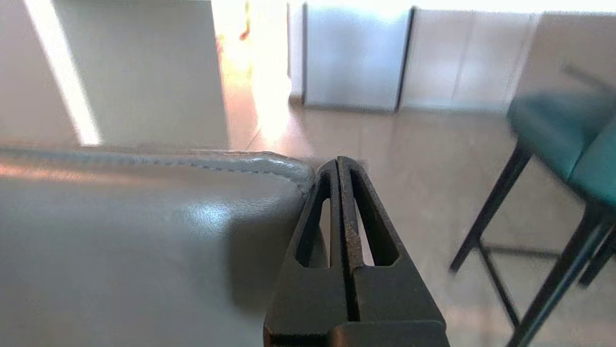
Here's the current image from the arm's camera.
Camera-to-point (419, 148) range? about 184 cm
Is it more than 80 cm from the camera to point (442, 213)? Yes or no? yes
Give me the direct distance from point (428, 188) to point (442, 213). about 17 cm
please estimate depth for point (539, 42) about 196 cm
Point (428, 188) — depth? about 153 cm
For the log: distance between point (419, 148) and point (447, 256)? about 79 cm
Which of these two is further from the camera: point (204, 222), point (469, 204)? point (469, 204)
